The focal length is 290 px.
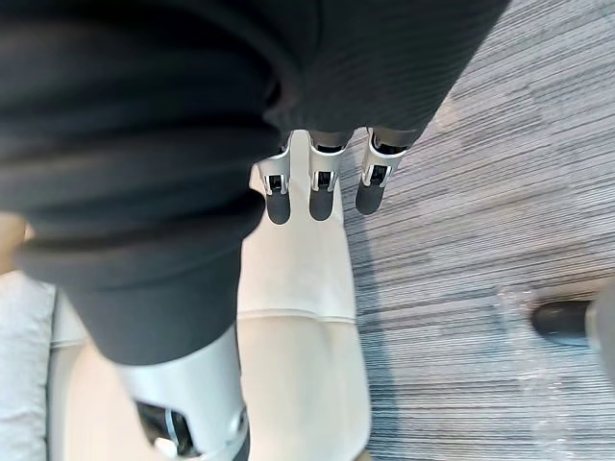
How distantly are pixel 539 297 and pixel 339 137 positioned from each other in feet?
1.783

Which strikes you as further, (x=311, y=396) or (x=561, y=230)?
(x=561, y=230)

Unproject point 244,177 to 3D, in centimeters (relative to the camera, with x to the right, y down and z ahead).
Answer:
(-1.3, -1.5, 6.4)

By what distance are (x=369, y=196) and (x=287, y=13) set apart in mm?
113

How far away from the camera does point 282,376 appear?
31.9cm

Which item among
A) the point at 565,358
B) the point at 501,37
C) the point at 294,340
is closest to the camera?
the point at 294,340

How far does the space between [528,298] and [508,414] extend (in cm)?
19.4

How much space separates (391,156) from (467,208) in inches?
20.37

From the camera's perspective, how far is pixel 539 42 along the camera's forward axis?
0.549 meters

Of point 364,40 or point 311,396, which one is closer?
point 364,40

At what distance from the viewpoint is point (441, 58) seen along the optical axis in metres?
0.065

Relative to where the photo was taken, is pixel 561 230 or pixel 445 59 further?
pixel 561 230

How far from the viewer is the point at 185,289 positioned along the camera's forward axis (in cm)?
6.2

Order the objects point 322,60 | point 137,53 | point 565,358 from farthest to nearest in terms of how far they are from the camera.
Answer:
point 565,358 > point 322,60 > point 137,53

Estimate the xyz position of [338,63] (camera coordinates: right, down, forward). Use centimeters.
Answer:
(0.8, -4.0, 6.4)

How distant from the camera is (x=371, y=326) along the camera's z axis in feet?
1.945

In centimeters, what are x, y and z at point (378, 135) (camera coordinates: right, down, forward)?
(3.0, -4.2, 11.3)

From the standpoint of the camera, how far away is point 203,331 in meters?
0.068

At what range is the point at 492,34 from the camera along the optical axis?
597 mm

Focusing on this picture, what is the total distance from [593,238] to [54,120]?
669mm

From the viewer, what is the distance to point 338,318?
1.608 feet

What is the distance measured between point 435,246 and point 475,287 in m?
0.100

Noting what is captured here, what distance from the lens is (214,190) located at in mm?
59
